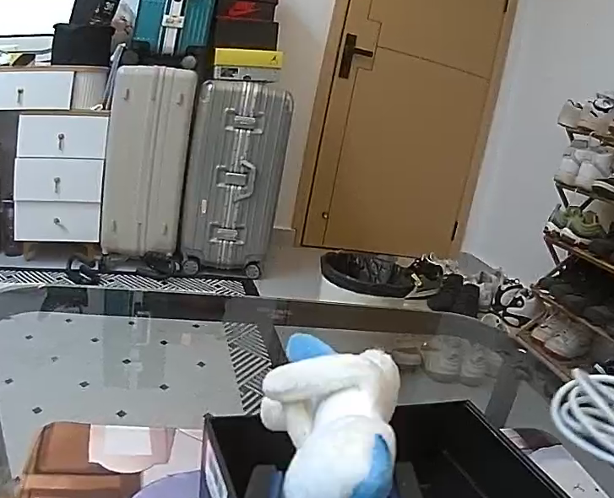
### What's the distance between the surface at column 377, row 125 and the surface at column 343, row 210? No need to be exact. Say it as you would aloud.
forty-five centimetres

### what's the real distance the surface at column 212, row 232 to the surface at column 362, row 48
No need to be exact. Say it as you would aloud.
one hundred fourteen centimetres

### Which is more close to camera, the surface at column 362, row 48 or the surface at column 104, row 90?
the surface at column 104, row 90

